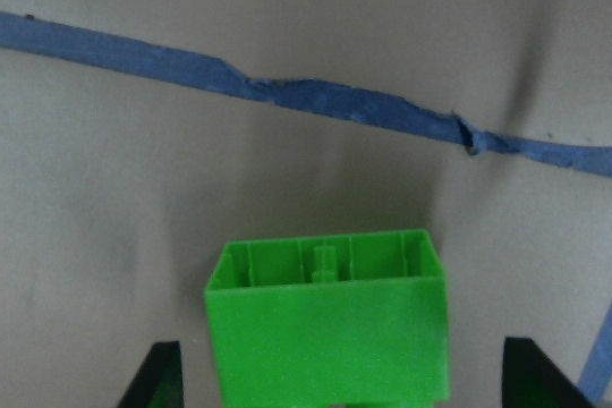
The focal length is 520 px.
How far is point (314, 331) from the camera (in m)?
0.14
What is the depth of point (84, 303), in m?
0.17
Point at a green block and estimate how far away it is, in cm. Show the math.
Position in the image: (324, 321)
Edge pixels: (212, 339), (447, 330)
Size in pixels = √((447 - 212)² + (339 - 330)²) = 235 px
True size ≈ 6.1 cm
Depth = focal length × true size / size in pixels = 520 × 6.1 / 235 = 13.5 cm
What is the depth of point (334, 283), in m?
0.13
